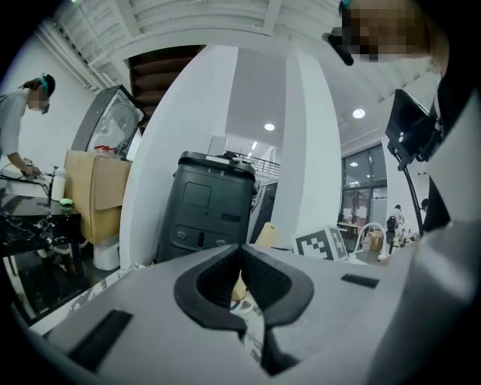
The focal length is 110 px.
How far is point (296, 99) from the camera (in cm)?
50.1
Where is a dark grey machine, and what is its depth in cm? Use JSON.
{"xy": [207, 207], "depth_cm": 62.1}
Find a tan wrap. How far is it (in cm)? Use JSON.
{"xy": [267, 234], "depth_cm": 27.4}
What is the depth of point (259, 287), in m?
0.075
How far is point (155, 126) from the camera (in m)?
0.532
